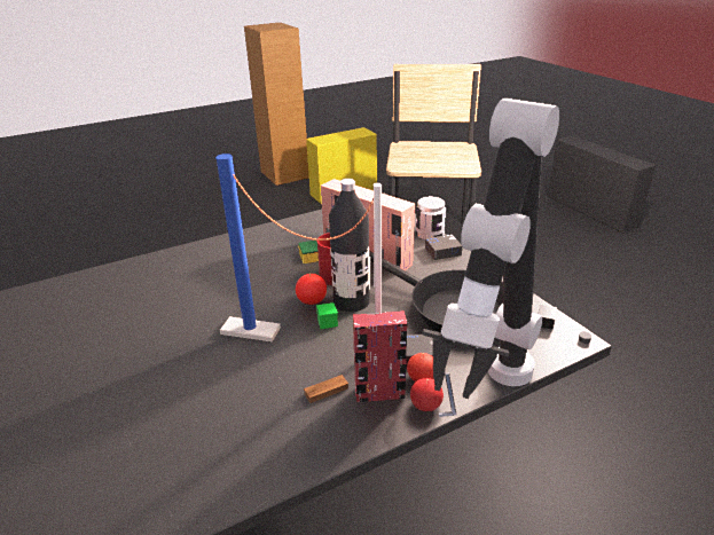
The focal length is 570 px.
Which one is closer to the lens, the block at pixel (327, 315) or the box at pixel (379, 355), in this image? The box.
Which one is closer to the lens, the bottle at pixel (350, 250) or the spot at (425, 249), in this image? The bottle at pixel (350, 250).
Which one is closer to the lens, the spot at (359, 356) or the spot at (360, 303), in this image? The spot at (359, 356).
